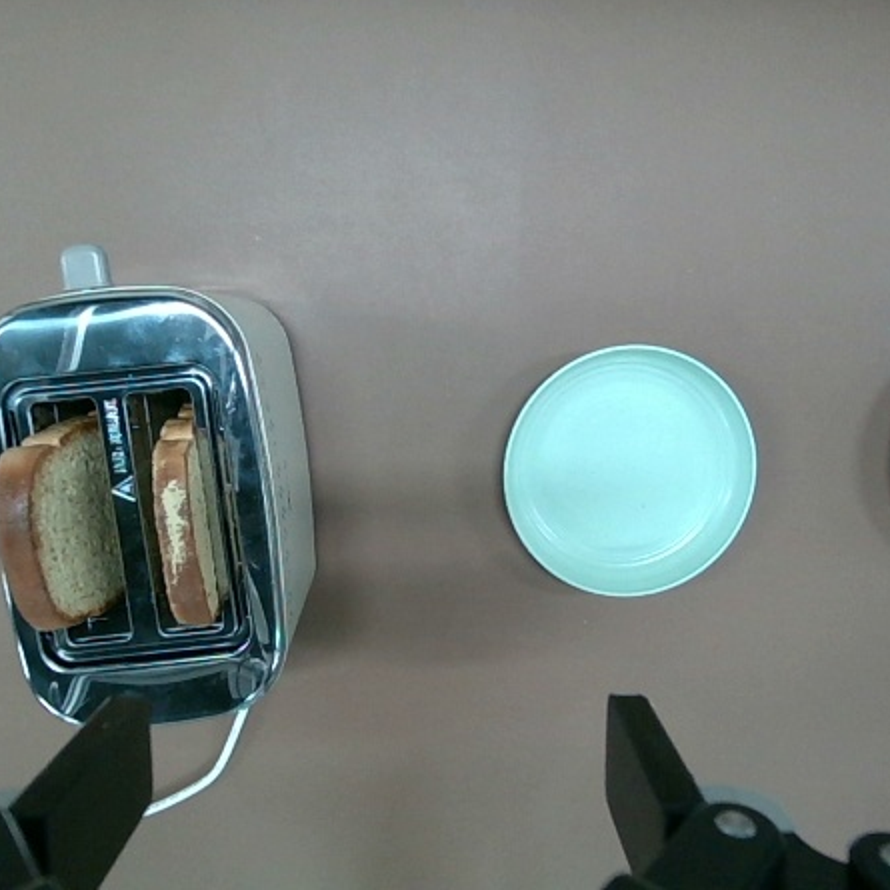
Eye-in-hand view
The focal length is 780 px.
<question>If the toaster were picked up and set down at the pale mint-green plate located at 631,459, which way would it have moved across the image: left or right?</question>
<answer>right</answer>
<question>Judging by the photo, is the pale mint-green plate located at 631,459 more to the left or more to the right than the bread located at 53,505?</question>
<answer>right</answer>
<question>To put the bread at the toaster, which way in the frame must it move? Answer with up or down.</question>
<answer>up</answer>
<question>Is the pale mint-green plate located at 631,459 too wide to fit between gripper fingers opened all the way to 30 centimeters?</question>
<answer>nope</answer>
